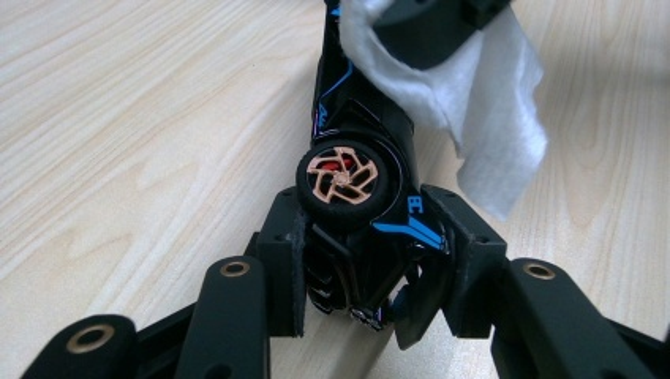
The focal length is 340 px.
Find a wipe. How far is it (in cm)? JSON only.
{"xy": [466, 98], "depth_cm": 9.6}
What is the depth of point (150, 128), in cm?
16.9
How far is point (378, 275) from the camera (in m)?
0.082
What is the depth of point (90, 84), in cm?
18.3
